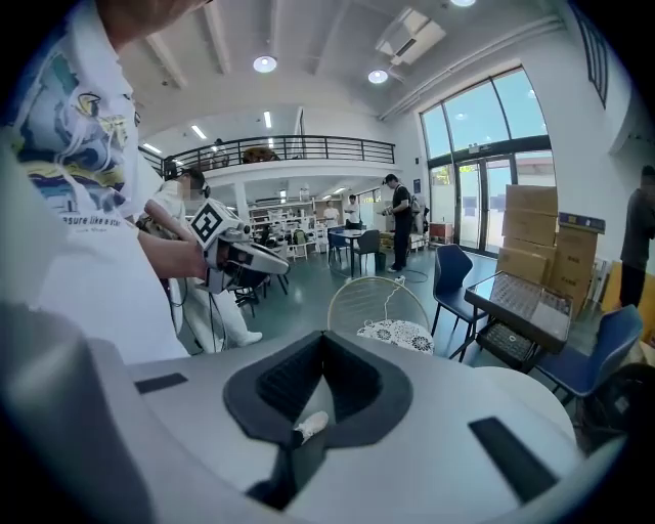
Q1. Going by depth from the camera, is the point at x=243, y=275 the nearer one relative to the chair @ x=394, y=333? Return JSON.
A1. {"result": true}

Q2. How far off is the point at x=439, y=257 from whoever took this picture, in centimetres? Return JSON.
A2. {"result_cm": 107.2}

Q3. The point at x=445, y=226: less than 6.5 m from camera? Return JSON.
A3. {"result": true}

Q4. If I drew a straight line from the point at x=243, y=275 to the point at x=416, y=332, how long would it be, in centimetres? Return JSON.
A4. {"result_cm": 78.9}

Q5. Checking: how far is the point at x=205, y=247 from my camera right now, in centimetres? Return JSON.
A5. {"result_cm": 23.5}

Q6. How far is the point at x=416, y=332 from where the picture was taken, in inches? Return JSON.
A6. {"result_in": 26.1}

